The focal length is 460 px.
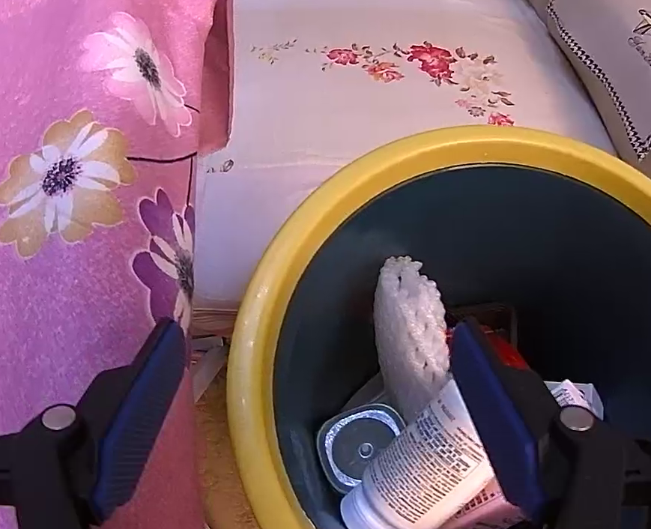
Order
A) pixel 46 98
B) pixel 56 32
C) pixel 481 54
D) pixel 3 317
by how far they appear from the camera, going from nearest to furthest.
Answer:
pixel 3 317 → pixel 46 98 → pixel 56 32 → pixel 481 54

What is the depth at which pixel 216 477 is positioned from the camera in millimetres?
738

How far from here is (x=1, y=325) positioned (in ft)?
0.400

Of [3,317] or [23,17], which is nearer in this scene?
[3,317]

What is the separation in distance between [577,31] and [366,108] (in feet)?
1.804

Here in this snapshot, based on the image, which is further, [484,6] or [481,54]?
[484,6]

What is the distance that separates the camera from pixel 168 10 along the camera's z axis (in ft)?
0.801

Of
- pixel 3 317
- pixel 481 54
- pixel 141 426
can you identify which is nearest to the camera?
pixel 141 426

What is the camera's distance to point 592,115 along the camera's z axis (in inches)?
34.88

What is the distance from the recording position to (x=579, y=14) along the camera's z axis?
83.3cm

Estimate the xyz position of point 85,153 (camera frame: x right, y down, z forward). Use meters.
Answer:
(-0.092, -0.040, 0.154)

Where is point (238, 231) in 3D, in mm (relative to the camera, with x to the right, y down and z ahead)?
(-146, -55, 766)

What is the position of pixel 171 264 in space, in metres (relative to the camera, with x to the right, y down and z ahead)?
(-0.059, 0.001, 0.169)

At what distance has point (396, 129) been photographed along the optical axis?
878 millimetres

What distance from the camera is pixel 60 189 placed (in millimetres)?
147

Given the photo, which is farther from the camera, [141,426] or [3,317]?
[3,317]

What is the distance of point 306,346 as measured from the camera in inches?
8.25

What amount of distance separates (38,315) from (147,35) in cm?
16.3

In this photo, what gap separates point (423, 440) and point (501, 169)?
134 mm

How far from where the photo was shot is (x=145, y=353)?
104 mm

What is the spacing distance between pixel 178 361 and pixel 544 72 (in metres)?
1.145

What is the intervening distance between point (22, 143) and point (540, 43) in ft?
4.085

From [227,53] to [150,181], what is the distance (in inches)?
10.62
